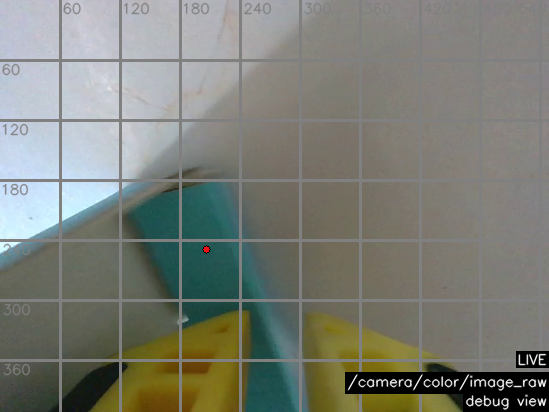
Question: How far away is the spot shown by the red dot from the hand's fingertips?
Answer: 3.0 cm

